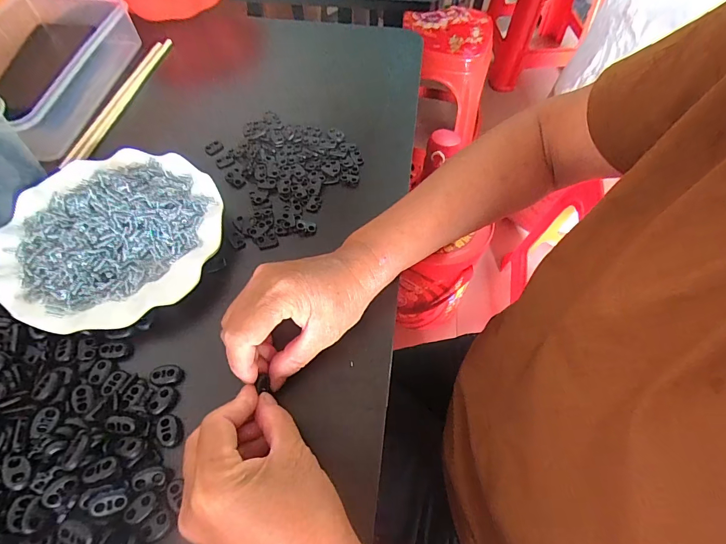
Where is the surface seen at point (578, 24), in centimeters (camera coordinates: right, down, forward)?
(100.7, -115.4, 186.4)

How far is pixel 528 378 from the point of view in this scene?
294mm

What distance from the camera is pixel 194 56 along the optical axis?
600 millimetres

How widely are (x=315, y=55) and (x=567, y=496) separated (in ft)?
2.03

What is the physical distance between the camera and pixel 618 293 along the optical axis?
0.23 m

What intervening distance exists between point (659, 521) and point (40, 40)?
2.587 feet

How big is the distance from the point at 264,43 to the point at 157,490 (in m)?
0.58

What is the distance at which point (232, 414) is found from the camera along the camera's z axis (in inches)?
9.21

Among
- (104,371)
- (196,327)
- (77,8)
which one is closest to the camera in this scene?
(104,371)

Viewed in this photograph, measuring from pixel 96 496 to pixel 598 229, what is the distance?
0.37 meters

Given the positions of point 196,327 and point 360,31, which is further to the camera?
point 360,31

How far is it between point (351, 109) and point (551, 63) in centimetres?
126.9

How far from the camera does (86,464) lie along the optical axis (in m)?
0.25

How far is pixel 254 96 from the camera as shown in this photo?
2.254 ft

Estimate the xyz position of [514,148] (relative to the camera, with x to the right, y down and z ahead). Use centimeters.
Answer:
(12.9, -10.5, 33.7)

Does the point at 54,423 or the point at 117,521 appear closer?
the point at 117,521

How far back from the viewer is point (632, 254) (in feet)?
0.77

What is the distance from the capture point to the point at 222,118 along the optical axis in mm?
742

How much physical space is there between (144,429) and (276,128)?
31.9 centimetres

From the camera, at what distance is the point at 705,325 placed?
0.18 meters

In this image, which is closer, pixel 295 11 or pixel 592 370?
pixel 592 370

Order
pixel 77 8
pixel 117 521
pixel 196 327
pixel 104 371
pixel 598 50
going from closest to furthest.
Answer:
1. pixel 117 521
2. pixel 104 371
3. pixel 196 327
4. pixel 77 8
5. pixel 598 50

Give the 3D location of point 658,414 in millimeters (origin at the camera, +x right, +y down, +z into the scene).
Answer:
(142, 69, 183)
